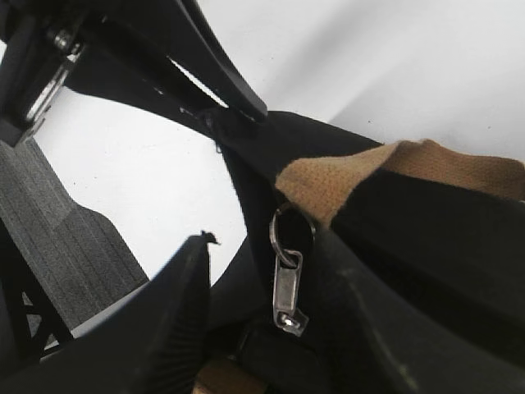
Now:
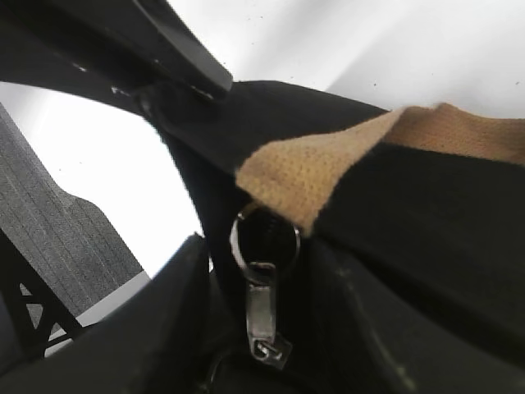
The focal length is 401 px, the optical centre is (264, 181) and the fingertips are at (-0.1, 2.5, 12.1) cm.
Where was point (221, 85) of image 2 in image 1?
[260, 112]
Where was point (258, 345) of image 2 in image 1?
[282, 315]
